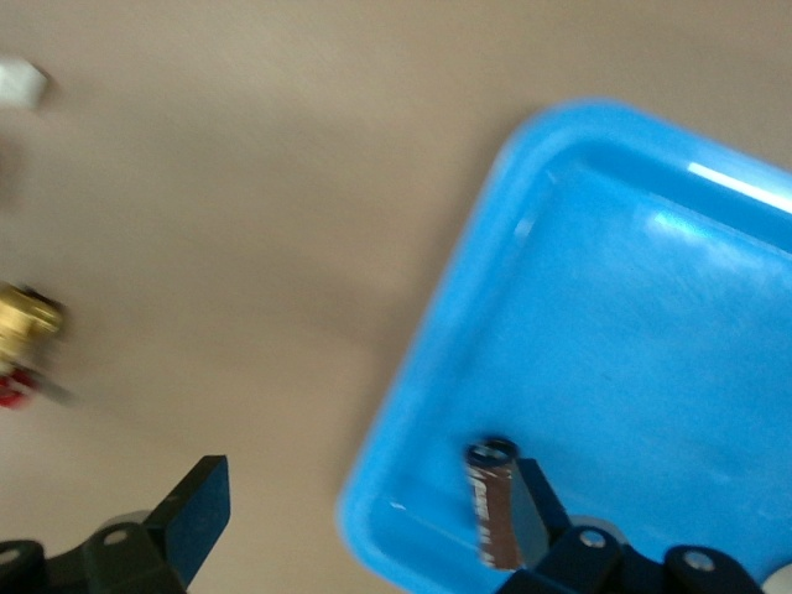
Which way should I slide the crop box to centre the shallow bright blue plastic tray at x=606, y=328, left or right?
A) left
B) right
B)
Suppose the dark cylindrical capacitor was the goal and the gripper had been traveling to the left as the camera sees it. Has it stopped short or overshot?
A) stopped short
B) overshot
B)
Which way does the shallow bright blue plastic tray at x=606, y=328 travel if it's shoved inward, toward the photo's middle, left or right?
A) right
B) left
B)
